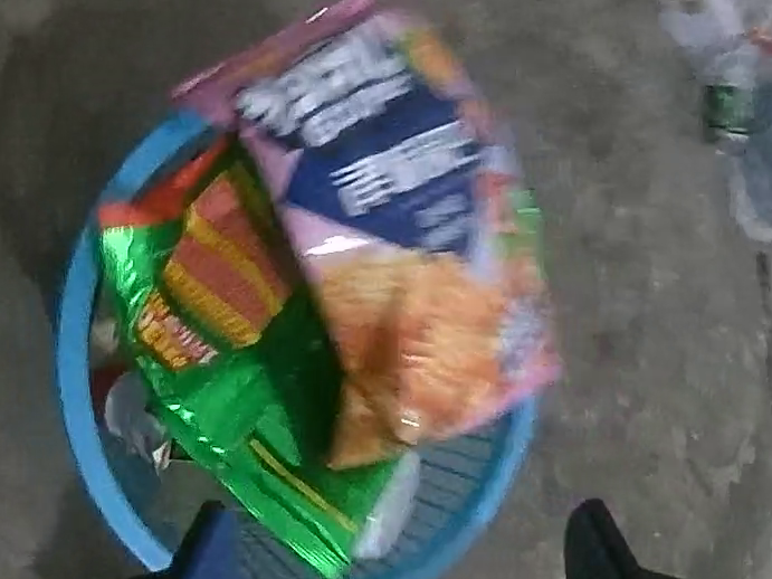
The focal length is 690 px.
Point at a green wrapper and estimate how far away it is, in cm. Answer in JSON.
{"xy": [235, 353], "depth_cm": 28.9}
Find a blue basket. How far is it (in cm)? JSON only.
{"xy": [464, 475], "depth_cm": 39.5}
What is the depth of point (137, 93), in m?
0.45
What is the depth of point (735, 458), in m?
1.03
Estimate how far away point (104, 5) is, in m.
0.42
